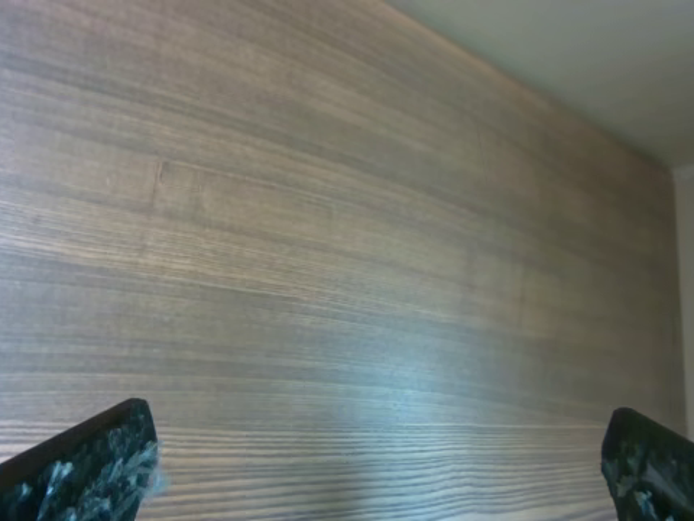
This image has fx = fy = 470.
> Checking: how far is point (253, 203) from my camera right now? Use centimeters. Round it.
Point (253, 203) sits about 46 centimeters away.
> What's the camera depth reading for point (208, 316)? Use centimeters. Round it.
Depth: 43 centimeters.
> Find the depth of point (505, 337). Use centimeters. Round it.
Roughly 61 centimeters from the viewpoint.
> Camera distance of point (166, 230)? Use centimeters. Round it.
Around 42 centimeters.
